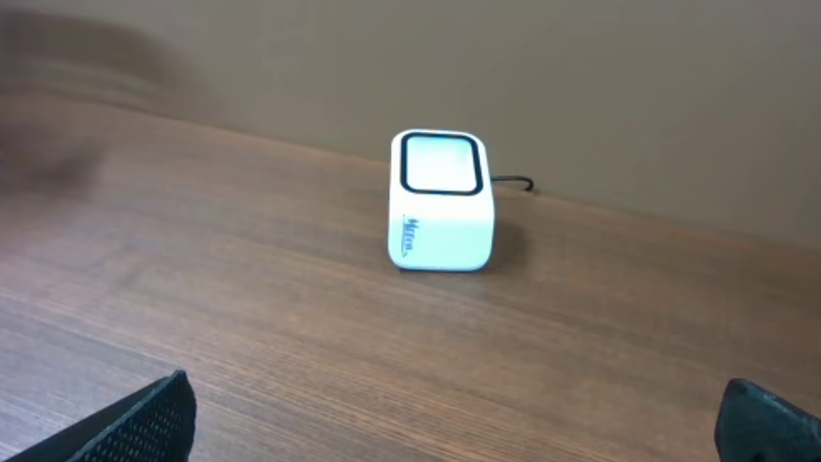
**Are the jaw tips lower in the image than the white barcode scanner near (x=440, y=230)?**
yes

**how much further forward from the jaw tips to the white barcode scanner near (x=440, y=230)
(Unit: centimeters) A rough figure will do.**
~33 cm

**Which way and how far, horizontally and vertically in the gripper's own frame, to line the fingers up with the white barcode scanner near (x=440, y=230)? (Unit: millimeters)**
left by 15 mm; down by 136 mm

